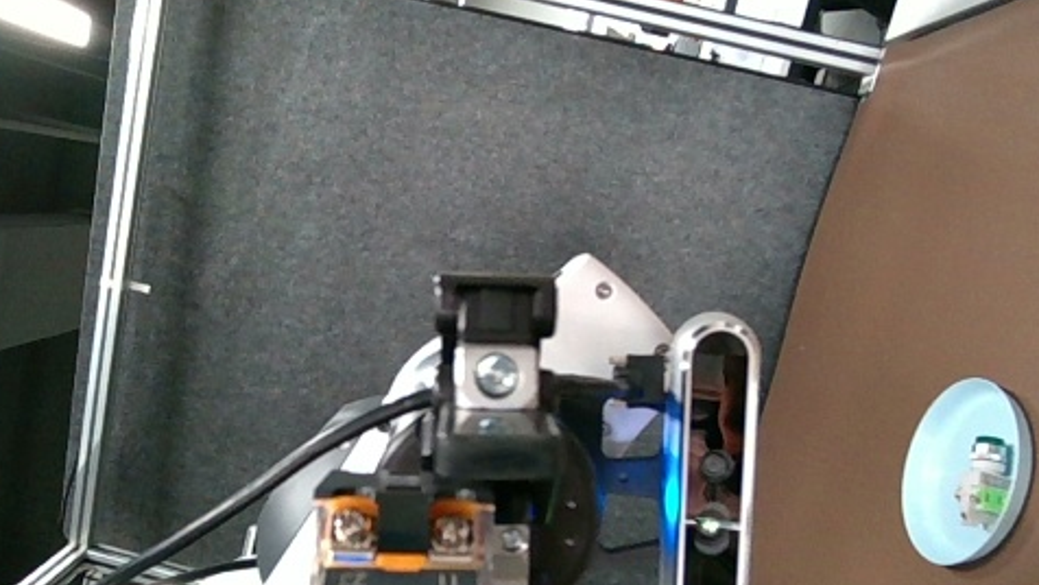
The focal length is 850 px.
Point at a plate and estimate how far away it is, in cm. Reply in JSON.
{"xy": [968, 474], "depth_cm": 78.2}
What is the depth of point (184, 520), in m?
1.648
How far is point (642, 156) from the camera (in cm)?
143.7
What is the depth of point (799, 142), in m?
1.402
